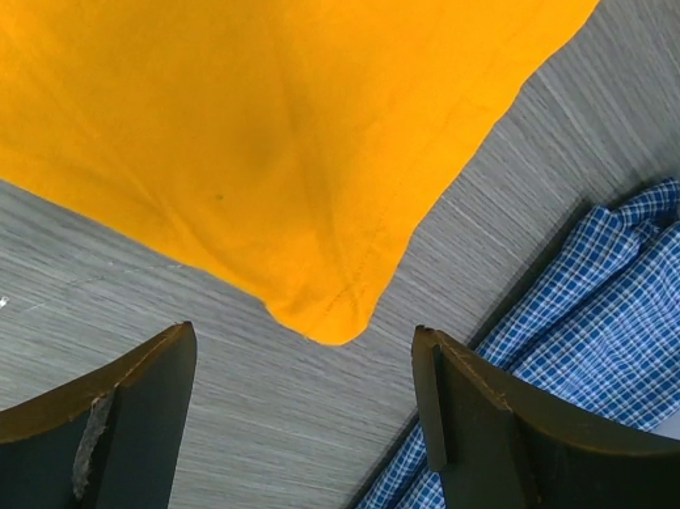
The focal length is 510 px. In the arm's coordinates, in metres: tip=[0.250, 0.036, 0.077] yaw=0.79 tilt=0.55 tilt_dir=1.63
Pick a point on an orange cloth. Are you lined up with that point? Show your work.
Orange cloth: pixel (262, 118)
Spot straight below the gripper: (246, 251)
Error right in the picture ≈ 0.009 m
Error up in the picture ≈ 0.051 m
Picture right, in the arm's axes = (cos(yaw), sin(yaw)) = (cos(0.79), sin(0.79)) = (0.704, 0.710)
Picture up, in the arm's axes = (-sin(yaw), cos(yaw)) = (-0.710, 0.704)
Move = error right × picture right + error up × picture up = 0.009 × (0.704, 0.710) + 0.051 × (-0.710, 0.704) = (-0.030, 0.042) m
Goal = tip + move = (0.250, 0.036) + (-0.030, 0.042) = (0.220, 0.078) m
Length of the move = √((-0.030)² + 0.042²) = 0.052 m
Lined up (within 0.02 m)? 0.052 ≥ 0.02, so no
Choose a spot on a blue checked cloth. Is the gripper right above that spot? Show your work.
Blue checked cloth: pixel (620, 330)
Spot straight below the gripper: (246, 251)
Error right in the picture ≈ 0.181 m
Error up in the picture ≈ -0.057 m
Picture right, in the arm's axes = (cos(yaw), sin(yaw)) = (cos(0.79), sin(0.79)) = (0.704, 0.710)
Picture up, in the arm's axes = (-sin(yaw), cos(yaw)) = (-0.710, 0.704)
Move = error right × picture right + error up × picture up = 0.181 × (0.704, 0.710) + (-0.057) × (-0.710, 0.704) = (0.168, 0.088) m
Goal = tip + move = (0.250, 0.036) + (0.168, 0.088) = (0.418, 0.124) m
Length of the move = √(0.168² + 0.088²) = 0.190 m
Lined up (within 0.02 m)? 0.190 ≥ 0.02, so no
